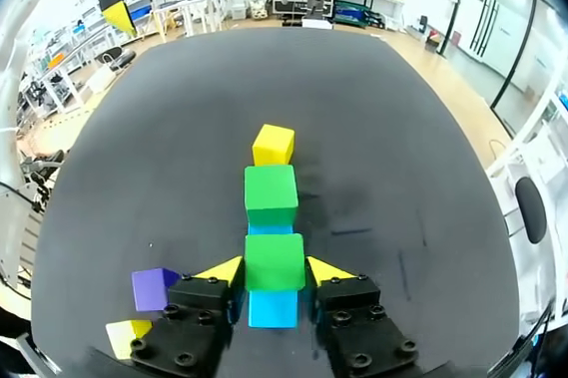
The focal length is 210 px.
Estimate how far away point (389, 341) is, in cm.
4.6
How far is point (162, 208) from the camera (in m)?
0.18
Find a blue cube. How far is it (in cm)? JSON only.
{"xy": [272, 307], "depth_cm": 11.3}
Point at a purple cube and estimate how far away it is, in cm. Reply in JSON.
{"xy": [150, 284], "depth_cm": 11.3}
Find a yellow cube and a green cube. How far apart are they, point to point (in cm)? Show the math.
Yellow cube: pixel (272, 148), depth ≈ 17.8 cm
Green cube: pixel (274, 257), depth ≈ 9.8 cm
Gap across the image ≈ 6.6 cm
Depth gap = 17.8 - 9.8 = 8.0 cm
Total distance = √(gap across the image² + depth gap²) = √(6.6² + 8.0²) = 10.4 cm
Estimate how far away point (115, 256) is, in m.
0.15
